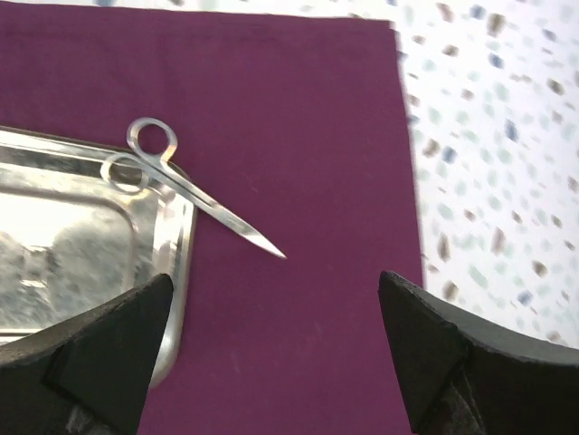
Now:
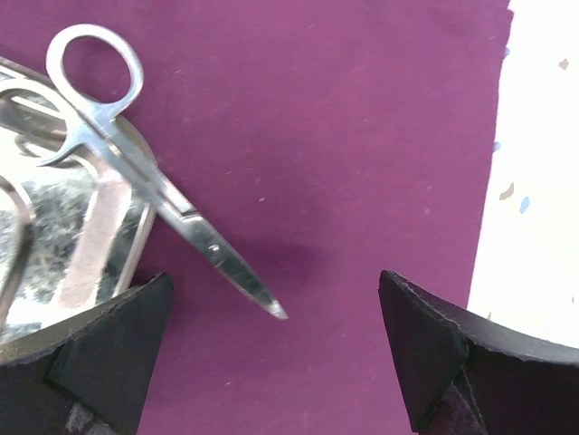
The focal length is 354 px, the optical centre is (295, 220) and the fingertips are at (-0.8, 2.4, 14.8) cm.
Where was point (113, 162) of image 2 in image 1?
[169, 186]
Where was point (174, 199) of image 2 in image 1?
[204, 199]
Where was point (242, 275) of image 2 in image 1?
[256, 237]
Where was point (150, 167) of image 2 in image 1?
[188, 183]
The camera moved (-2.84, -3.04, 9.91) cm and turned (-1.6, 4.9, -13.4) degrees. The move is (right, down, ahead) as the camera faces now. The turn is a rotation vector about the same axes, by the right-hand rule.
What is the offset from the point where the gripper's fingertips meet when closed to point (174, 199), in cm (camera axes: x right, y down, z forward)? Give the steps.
Match in image 1: (204, 199)
Lens distortion: small
Without the rotation = (204, 199) rotated by (1.6, -4.9, 13.4) degrees = (180, 164)
Parallax in y = 164 - 199 = -35 px
Pixels from centre = 164 - 220 = -56 px
Depth = (focal length * move down - pixels from centre * move ahead) / parallax = (354 * (-3.04) - (-56) * 9.91) / (-35) = (-1076.16 - (-554.96)) / (-35) = -521.2 / (-35) = 14.9 cm
Right of the camera = (x - centre x) * depth / focal length = (174 - 295) * 14.9 / 354 = -5.1 cm
Down from the camera = (y - centre y) * depth / focal length = (199 - 220) * 14.9 / 354 = -0.9 cm
Offset = (right, down, depth) - fingertips = (-5.1, -0.9, 14.9) - (-0.8, 2.4, 14.8) = (-4.3, -3.3, 0.1) cm
Would closing now pinch that exact spot? no
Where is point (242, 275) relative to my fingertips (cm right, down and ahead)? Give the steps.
Match in image 1: (256, 237)
Lens distortion: small
Without the rotation = (256, 237) rotated by (1.6, -4.9, 13.4) degrees = (224, 214)
Parallax in y = 214 - 275 = -61 px
Pixels from centre = 214 - 220 = -6 px
Depth = (focal length * move down - pixels from centre * move ahead) / parallax = (354 * (-3.04) - (-6) * 9.91) / (-61) = (-1076.16 - (-59.46)) / (-61) = -1016.7 / (-61) = 16.7 cm
Right of the camera = (x - centre x) * depth / focal length = (242 - 295) * 16.7 / 354 = -2.5 cm
Down from the camera = (y - centre y) * depth / focal length = (275 - 220) * 16.7 / 354 = 2.6 cm
Offset = (right, down, depth) - fingertips = (-2.5, 2.6, 16.7) - (-0.8, 2.4, 14.8) = (-1.7, 0.2, 1.9) cm
Would closing now pinch that exact spot? maybe
